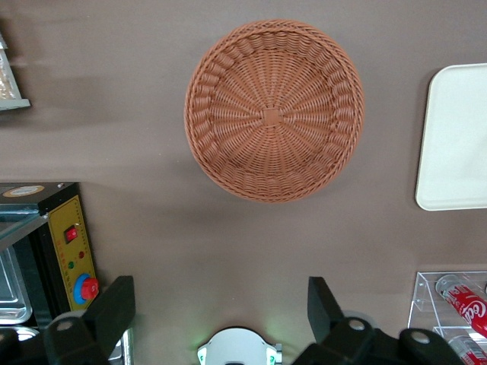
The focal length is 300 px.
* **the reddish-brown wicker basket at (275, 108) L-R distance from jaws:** right by 2.6 inches
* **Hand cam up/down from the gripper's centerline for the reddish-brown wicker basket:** up
